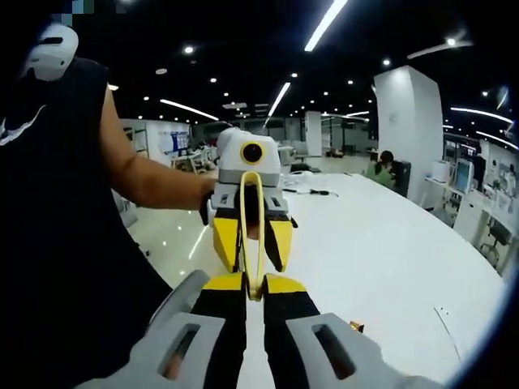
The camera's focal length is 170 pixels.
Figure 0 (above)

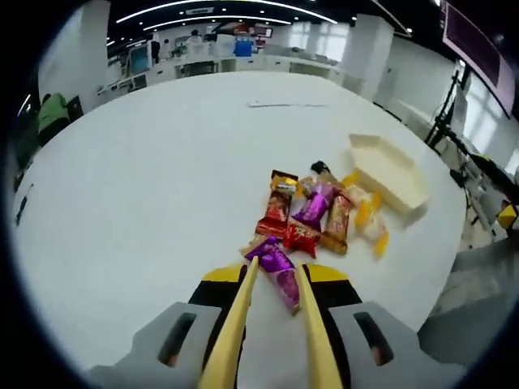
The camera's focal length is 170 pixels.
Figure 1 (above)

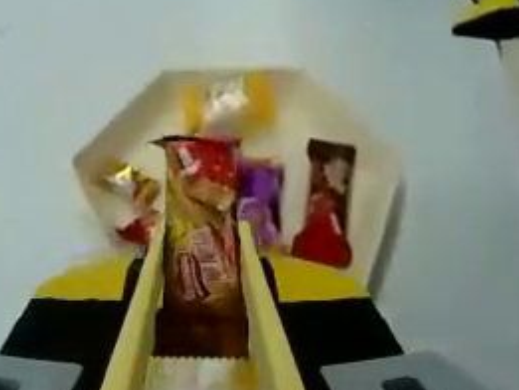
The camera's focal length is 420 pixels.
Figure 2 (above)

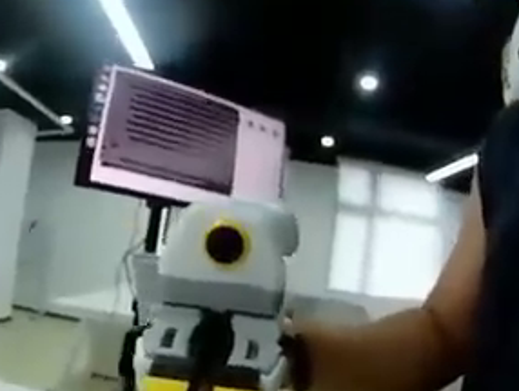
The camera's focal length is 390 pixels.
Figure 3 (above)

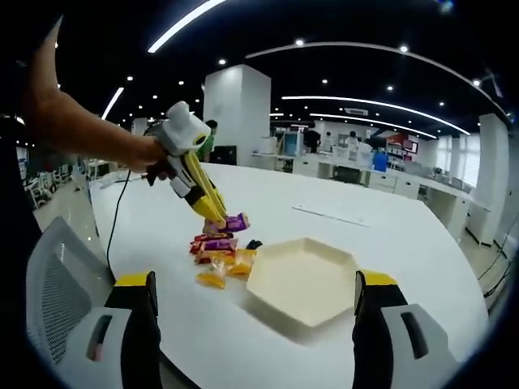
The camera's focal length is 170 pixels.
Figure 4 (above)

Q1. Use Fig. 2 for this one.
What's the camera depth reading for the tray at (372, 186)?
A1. 0.296 m

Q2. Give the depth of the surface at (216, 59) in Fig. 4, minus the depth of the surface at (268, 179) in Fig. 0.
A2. 2.379 m

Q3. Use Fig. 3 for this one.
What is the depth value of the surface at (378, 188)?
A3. 5.213 m

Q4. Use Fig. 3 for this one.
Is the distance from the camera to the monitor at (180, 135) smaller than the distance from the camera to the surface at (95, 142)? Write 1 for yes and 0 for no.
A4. 0

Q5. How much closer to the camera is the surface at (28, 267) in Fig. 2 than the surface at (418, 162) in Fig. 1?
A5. 0.143 m

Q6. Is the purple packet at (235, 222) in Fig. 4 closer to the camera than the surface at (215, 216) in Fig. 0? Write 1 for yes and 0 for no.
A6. 0

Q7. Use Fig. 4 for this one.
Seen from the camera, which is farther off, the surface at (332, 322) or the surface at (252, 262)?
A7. the surface at (252, 262)

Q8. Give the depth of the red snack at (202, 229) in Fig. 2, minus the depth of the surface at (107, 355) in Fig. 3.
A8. -2.153 m

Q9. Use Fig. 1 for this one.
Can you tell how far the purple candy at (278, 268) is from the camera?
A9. 0.147 m

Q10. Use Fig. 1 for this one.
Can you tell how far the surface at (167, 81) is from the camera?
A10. 0.661 m

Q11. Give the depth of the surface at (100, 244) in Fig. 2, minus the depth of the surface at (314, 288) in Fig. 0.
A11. -0.172 m

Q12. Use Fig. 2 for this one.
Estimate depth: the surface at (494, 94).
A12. 0.393 m

